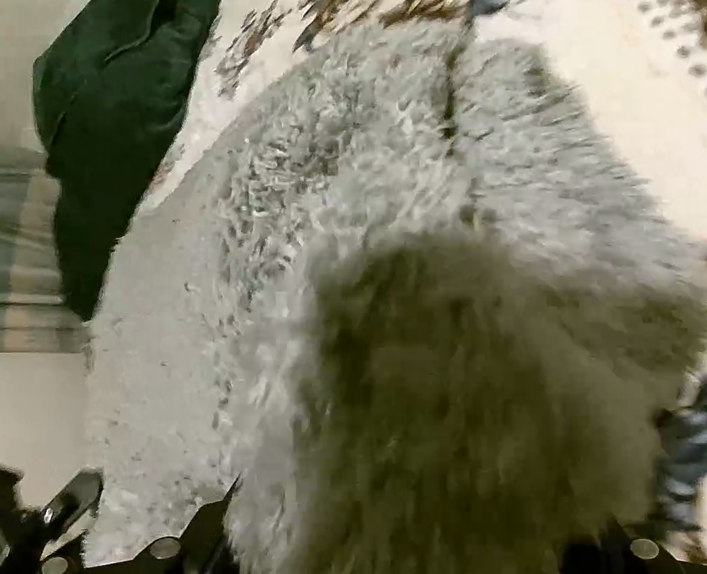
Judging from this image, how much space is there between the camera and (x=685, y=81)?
0.555 ft

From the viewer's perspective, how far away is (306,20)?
51.3cm

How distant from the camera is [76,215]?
0.881m

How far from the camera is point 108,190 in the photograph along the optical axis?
0.817m

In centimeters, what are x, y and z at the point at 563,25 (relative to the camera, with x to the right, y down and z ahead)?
(14.4, -20.4, 23.6)

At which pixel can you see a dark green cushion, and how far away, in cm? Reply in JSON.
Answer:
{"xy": [122, 99], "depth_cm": 76.1}

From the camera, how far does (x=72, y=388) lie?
53.79 inches

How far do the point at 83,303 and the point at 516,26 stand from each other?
1.211 metres

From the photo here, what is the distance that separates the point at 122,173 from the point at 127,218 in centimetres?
10.9

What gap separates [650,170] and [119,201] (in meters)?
0.957

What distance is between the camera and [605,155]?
7.85 inches

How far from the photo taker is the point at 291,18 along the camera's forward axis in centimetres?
54.9

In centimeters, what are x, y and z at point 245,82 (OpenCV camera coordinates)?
(-17.8, -33.4, 59.9)

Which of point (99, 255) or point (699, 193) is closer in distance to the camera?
point (699, 193)

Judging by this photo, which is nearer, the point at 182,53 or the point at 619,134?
the point at 619,134

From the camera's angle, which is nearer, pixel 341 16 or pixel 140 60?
pixel 341 16

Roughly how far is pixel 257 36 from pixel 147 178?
0.375m

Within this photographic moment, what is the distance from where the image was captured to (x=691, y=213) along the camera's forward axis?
16.4 cm
